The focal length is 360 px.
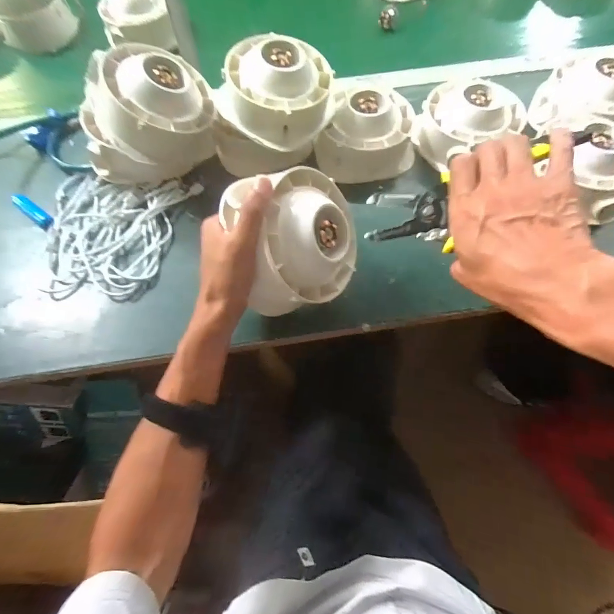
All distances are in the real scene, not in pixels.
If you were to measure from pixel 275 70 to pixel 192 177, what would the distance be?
181mm

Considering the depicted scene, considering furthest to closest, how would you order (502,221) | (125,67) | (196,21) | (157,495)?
1. (196,21)
2. (125,67)
3. (157,495)
4. (502,221)

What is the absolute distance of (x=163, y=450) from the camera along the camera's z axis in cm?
29.9

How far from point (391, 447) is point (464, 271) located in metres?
0.32

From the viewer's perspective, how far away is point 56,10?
63.1cm

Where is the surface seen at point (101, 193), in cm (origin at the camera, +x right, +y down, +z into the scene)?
(-29.1, -16.0, 50.6)

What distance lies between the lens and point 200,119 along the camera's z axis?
45.2cm

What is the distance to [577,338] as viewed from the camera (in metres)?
0.21

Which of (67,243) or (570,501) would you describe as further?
(570,501)

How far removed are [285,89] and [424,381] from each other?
0.83m

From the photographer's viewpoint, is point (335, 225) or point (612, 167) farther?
point (612, 167)

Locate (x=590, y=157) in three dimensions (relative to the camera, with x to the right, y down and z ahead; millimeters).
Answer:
(341, -180, 444)

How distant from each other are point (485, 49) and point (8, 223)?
1045mm

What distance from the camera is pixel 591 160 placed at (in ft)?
1.46

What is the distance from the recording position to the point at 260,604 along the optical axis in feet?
1.32

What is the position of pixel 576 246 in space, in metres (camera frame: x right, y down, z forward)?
(0.164, -0.037, 0.225)

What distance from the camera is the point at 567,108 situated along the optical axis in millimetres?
503

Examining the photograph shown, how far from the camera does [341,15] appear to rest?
32.31 inches

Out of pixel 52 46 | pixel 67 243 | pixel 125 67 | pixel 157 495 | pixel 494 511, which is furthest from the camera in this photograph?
pixel 494 511

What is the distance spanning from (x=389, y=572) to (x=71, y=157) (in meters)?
0.72

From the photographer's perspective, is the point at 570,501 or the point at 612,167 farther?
the point at 570,501

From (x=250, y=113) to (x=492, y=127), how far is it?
31.3cm

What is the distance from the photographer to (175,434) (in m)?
0.30
